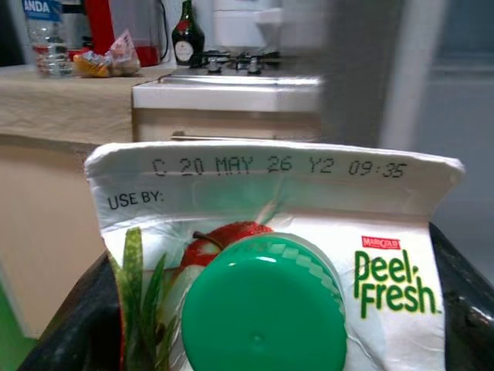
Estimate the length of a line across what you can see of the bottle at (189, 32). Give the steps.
Physical span ~ 8.5 cm
Opposite edges: (172, 32), (202, 32)
Span in pixels = 202 - 172 = 30 px
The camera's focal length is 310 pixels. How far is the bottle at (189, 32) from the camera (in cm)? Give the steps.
Distance from the camera = focal length * physical span / span in pixels = 310 * 8.5 / 30 = 87.8 cm
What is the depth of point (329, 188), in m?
0.07
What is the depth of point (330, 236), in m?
0.07
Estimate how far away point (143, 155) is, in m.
0.06
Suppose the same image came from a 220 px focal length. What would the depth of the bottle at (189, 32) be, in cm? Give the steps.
Distance from the camera = focal length * physical span / span in pixels = 220 * 8.5 / 30 = 62.3 cm
